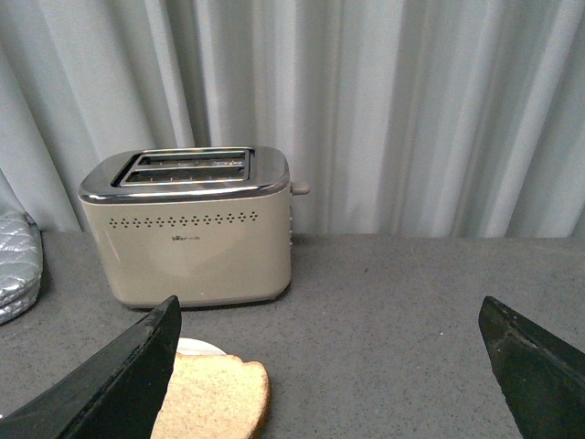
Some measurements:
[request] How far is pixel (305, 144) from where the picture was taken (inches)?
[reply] 24.1 inches from the camera.
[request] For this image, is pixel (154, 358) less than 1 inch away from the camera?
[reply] no
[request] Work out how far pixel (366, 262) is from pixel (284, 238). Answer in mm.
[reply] roughly 185 millimeters
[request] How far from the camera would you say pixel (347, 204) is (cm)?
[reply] The depth is 67.6 centimeters.
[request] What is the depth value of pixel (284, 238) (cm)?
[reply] 47.1 centimeters, roughly.
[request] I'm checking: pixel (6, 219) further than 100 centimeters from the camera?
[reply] no
